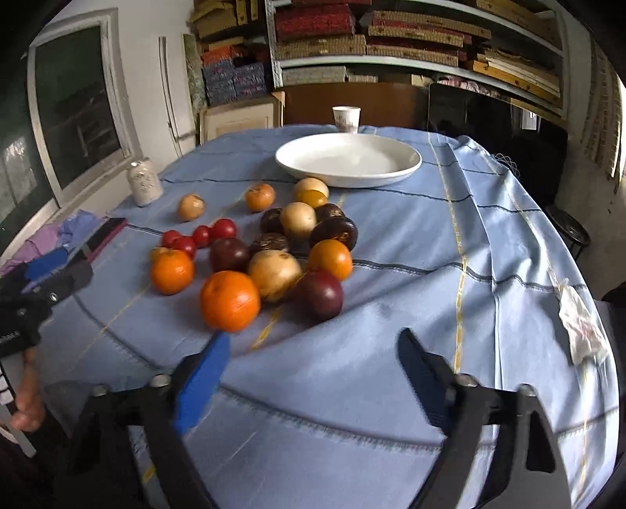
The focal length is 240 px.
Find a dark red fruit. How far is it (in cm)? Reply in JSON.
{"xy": [318, 294], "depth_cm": 17.2}
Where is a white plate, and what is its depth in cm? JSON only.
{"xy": [342, 159], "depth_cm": 43.9}
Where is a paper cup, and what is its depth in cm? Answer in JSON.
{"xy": [346, 115], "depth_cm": 52.5}
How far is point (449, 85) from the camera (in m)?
0.851
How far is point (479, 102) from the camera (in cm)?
83.2
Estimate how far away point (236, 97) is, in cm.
135.8
